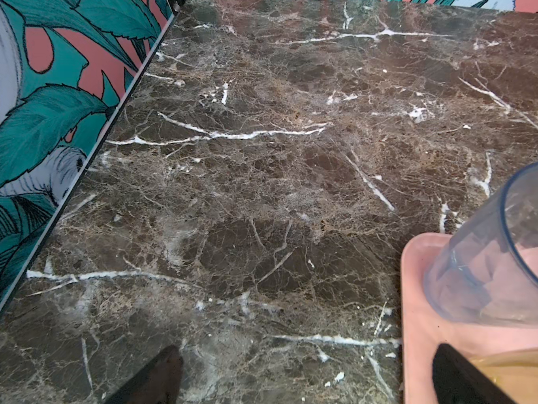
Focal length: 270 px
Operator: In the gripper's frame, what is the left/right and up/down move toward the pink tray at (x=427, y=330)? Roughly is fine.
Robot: It's 11 centimeters to the right and 12 centimeters down in the gripper's frame.
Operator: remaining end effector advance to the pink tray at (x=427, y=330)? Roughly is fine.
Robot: 11 centimeters from the fingertips.
